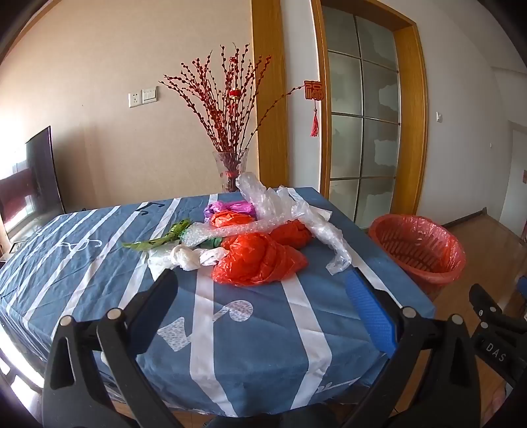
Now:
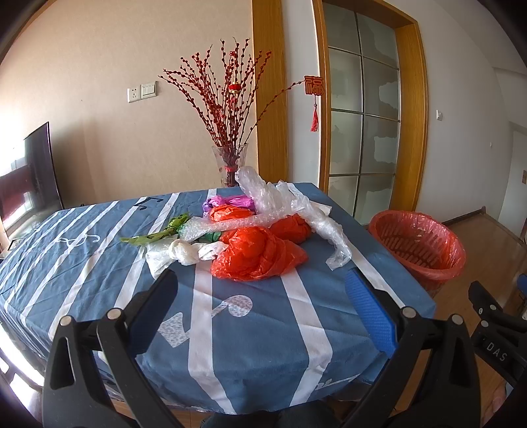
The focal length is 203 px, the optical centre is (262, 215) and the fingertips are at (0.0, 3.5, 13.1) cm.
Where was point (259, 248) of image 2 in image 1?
[259, 253]
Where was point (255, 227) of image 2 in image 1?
[255, 233]
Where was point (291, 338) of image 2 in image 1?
[291, 342]
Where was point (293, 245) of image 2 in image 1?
[293, 250]
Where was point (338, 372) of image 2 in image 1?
[338, 375]
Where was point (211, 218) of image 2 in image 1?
[212, 224]
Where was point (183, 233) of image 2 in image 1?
[185, 238]
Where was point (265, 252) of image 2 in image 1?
[265, 257]
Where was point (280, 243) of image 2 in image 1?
[280, 249]
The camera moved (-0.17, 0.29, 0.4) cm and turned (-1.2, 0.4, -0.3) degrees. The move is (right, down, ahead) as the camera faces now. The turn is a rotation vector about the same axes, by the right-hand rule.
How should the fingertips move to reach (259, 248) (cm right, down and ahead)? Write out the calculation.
Same point in image 1: (259, 253)
Lens distortion: small
Without the rotation = (259, 253) rotated by (1.2, -0.4, 0.3) degrees = (257, 249)
Disparity in x = 257 - 259 = -2 px, too small to triangulate
Estimated depth ≈ 27.7 cm
Right of the camera = (x - centre x) × depth / focal length = (259 - 262) × 27.7 / 203 = -0.4 cm
Down from the camera = (y - centre y) × depth / focal length = (248 - 215) × 27.7 / 203 = 4.5 cm
From the fingertips = (right, down, depth) - fingertips = (-0.4, 4.5, 27.7) - (0.0, 3.5, 13.1) = (-0.4, 1.0, 14.6) cm
Between the fingers? no
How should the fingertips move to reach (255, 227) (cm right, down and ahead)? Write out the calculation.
Same point in image 1: (255, 233)
Lens distortion: small
Without the rotation = (255, 233) rotated by (1.2, -0.4, 0.3) degrees = (254, 229)
Disparity in y = 229 - 227 = 2 px, too small to triangulate
Estimated depth ≈ 29.9 cm
Right of the camera = (x - centre x) × depth / focal length = (255 - 262) × 29.9 / 203 = -1.0 cm
Down from the camera = (y - centre y) × depth / focal length = (227 - 215) × 29.9 / 203 = 1.8 cm
From the fingertips = (right, down, depth) - fingertips = (-1.0, 1.8, 29.9) - (0.0, 3.5, 13.1) = (-1.0, -1.7, 16.8) cm
Between the fingers? no
